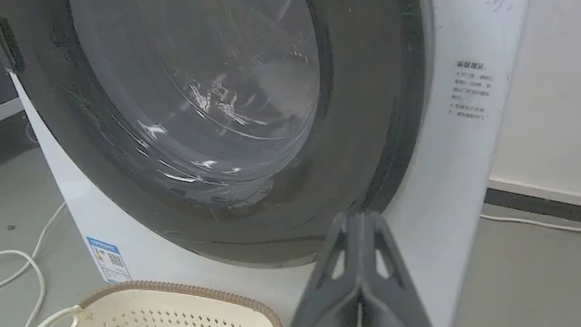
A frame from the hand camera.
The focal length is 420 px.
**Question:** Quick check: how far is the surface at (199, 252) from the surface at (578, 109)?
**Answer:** 73.4cm

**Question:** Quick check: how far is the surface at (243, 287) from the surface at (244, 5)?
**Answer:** 37.3cm

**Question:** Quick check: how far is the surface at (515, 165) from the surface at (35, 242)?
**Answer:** 106.1cm

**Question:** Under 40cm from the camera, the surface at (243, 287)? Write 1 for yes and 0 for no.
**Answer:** 0

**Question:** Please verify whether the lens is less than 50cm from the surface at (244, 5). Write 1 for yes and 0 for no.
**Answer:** 1

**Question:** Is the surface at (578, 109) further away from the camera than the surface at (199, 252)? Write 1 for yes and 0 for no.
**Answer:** 1

